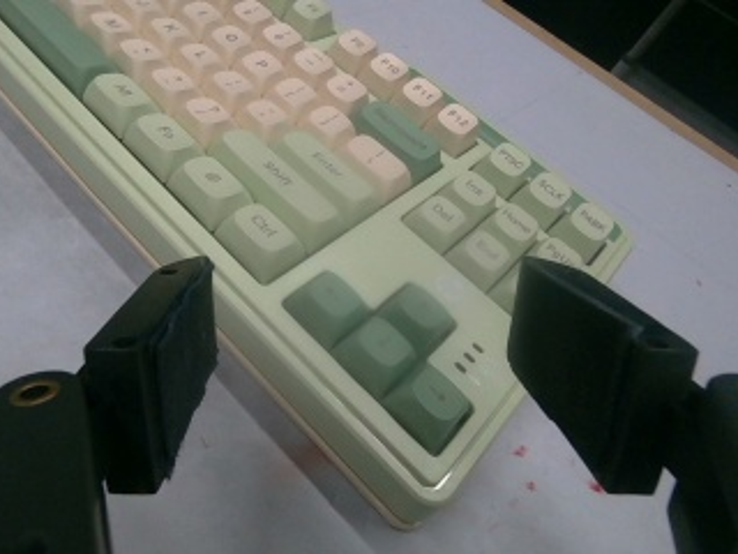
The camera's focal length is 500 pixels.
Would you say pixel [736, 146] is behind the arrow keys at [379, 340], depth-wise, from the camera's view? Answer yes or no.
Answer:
yes
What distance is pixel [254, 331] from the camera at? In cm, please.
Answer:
13.5 cm
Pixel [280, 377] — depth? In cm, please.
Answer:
13.5 cm
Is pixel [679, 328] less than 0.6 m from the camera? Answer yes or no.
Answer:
yes
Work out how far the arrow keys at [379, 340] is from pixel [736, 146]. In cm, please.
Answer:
169.0 cm
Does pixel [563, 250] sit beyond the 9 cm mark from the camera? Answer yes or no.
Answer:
yes
